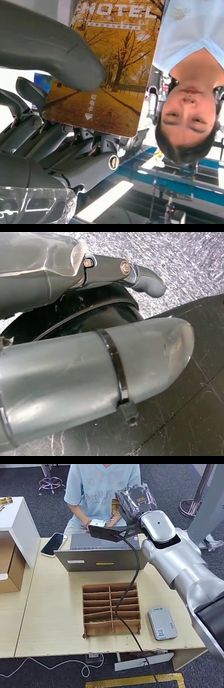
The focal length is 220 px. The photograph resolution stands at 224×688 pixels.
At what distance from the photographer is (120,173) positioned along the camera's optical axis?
12.172 feet

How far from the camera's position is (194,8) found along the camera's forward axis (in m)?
0.593

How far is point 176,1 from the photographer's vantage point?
607 mm

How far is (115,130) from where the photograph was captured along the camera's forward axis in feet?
0.411

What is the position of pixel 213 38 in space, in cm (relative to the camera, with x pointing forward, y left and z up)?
(58.8, -26.7, 19.2)

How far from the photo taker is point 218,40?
584 millimetres

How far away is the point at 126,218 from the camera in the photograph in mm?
2860

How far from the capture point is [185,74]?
2.089 ft

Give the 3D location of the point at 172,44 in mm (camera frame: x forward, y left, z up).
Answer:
(636, -172, 194)

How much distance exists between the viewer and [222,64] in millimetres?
600

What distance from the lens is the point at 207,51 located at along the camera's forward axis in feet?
1.965

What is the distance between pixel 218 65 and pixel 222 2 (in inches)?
6.09

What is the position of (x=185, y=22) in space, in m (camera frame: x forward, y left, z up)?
(0.606, -0.200, 0.245)
